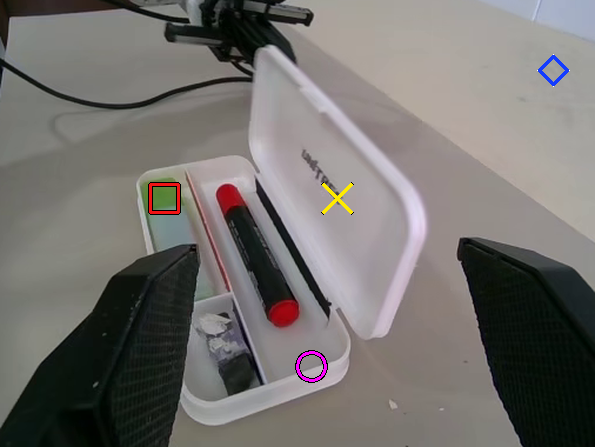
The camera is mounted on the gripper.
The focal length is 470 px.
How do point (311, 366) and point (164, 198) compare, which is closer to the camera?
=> point (311, 366)
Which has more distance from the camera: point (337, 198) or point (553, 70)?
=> point (553, 70)
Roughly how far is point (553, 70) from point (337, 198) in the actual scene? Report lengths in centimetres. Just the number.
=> 47.1
